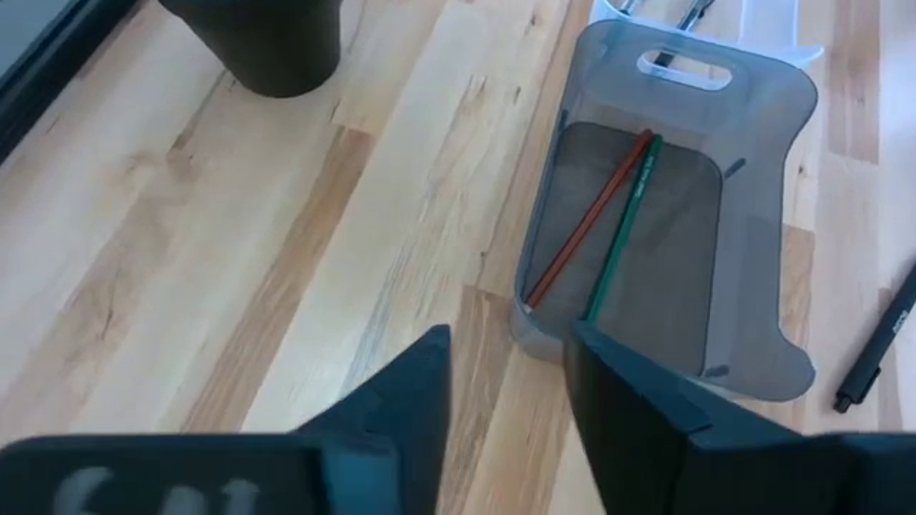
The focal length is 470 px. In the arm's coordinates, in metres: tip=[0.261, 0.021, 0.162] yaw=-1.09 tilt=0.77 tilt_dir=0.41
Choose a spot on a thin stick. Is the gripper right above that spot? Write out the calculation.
Thin stick: at (621, 235)
Where the gripper would land: (460, 417)
Gap right in the picture ≈ 0.105 m
Gap up in the picture ≈ 0.114 m
Picture right, in the arm's axes = (cos(yaw), sin(yaw)) = (cos(-1.09), sin(-1.09)) = (0.462, -0.887)
Picture up, in the arm's axes = (-sin(yaw), cos(yaw)) = (0.887, 0.462)
Move = gap right × picture right + gap up × picture up = 0.105 × (0.462, -0.887) + 0.114 × (0.887, 0.462) = (0.150, -0.040) m
Target = tip + move = (0.261, 0.021) + (0.150, -0.040) = (0.411, -0.019) m
Length of the move = √(0.150² + (-0.040)²) = 0.155 m
Lined up (within 0.02 m)? 0.155 ≥ 0.02, so no
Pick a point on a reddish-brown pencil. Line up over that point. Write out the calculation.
Reddish-brown pencil: at (587, 222)
Where the gripper would land: (460, 417)
Gap right in the picture ≈ 0.084 m
Gap up in the picture ≈ 0.124 m
Picture right, in the arm's axes = (cos(yaw), sin(yaw)) = (cos(-1.09), sin(-1.09)) = (0.462, -0.887)
Picture up, in the arm's axes = (-sin(yaw), cos(yaw)) = (0.887, 0.462)
Move = gap right × picture right + gap up × picture up = 0.084 × (0.462, -0.887) + 0.124 × (0.887, 0.462) = (0.149, -0.017) m
Target = tip + move = (0.261, 0.021) + (0.149, -0.017) = (0.410, 0.004) m
Length of the move = √(0.149² + (-0.017)²) = 0.150 m
Lined up before moving (within 0.02 m)? 0.150 ≥ 0.02, so no
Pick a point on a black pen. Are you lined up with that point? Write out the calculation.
Black pen: at (866, 369)
Where the gripper would land: (460, 417)
Gap right in the picture ≈ 0.251 m
Gap up in the picture ≈ 0.028 m
Picture right, in the arm's axes = (cos(yaw), sin(yaw)) = (cos(-1.09), sin(-1.09)) = (0.462, -0.887)
Picture up, in the arm's axes = (-sin(yaw), cos(yaw)) = (0.887, 0.462)
Move = gap right × picture right + gap up × picture up = 0.251 × (0.462, -0.887) + 0.028 × (0.887, 0.462) = (0.141, -0.210) m
Target = tip + move = (0.261, 0.021) + (0.141, -0.210) = (0.402, -0.189) m
Length of the move = √(0.141² + (-0.210)²) = 0.253 m
Lined up (within 0.02 m)? 0.253 ≥ 0.02, so no
